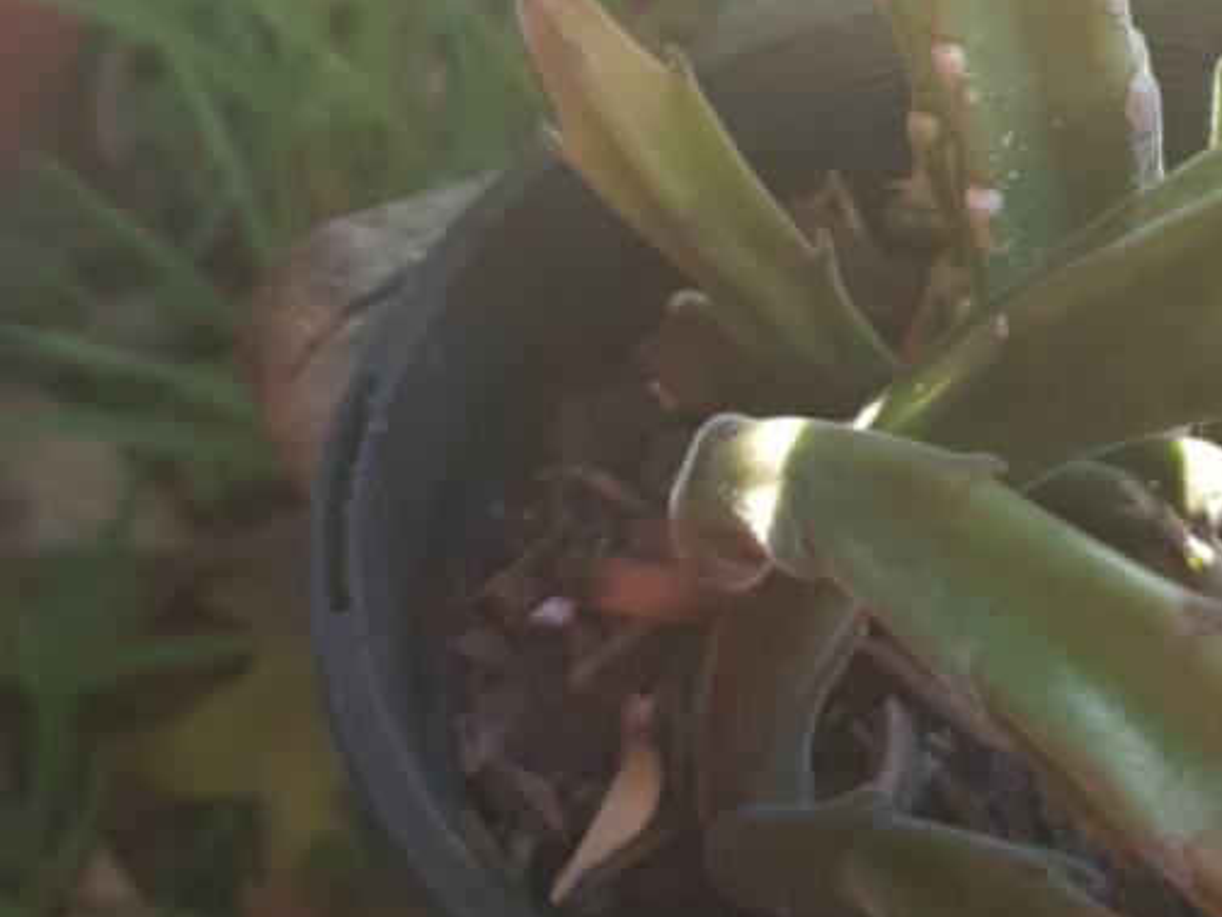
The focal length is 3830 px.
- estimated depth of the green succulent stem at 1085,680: 13 inches
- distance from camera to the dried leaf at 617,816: 17 inches
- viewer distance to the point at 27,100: 25 inches
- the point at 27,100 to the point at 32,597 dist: 4 inches
